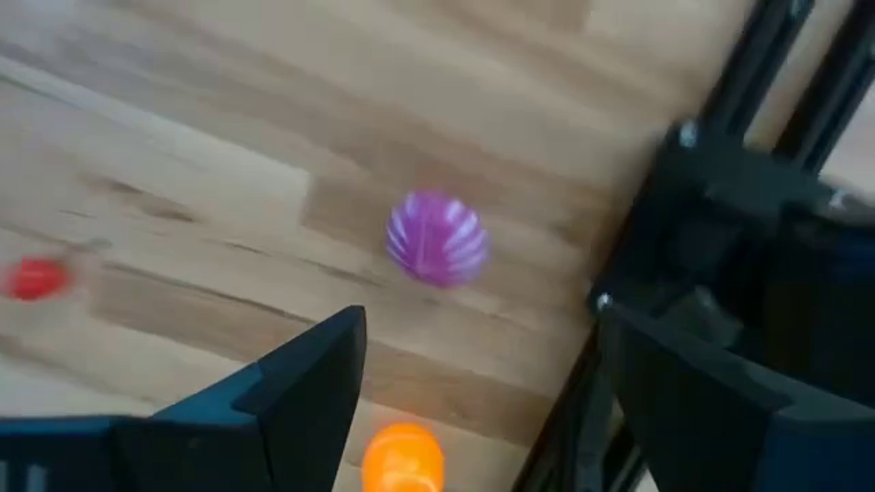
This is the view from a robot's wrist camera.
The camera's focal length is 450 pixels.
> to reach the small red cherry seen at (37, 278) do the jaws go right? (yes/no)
no
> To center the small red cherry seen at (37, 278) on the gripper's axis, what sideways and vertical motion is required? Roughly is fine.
Move the gripper 24 centimetres to the left and 5 centimetres down.
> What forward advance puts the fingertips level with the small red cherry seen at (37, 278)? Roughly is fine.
13 centimetres along the approach axis.
